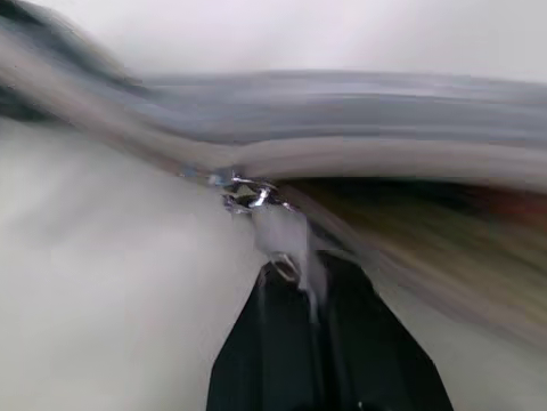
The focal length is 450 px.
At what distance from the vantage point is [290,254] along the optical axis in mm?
84

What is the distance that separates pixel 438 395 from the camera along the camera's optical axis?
0.200ft

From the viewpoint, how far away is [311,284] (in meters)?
0.076

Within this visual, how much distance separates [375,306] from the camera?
7.1cm

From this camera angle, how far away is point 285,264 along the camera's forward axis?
0.081 meters

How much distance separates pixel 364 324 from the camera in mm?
68

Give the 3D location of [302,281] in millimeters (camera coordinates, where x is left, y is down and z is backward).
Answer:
(-5, 13, -77)

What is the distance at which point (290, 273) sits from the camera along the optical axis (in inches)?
3.09

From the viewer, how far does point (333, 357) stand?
6.4 centimetres

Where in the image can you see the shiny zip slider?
[242,194]
